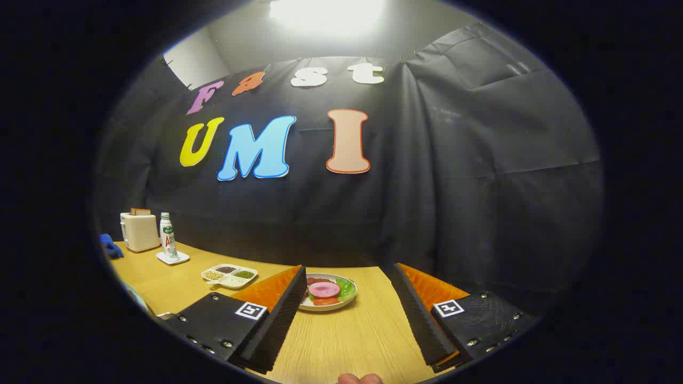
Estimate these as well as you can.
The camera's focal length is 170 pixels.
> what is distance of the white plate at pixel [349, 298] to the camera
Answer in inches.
Depth: 11.9 inches.
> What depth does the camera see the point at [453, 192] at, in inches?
The camera is 20.8 inches from the point at [453, 192].
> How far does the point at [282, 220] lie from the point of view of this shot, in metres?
It's about 0.605 metres away.
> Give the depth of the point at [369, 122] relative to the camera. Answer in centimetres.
Around 66.9 centimetres.
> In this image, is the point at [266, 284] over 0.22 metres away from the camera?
No.
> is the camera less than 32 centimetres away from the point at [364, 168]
No.
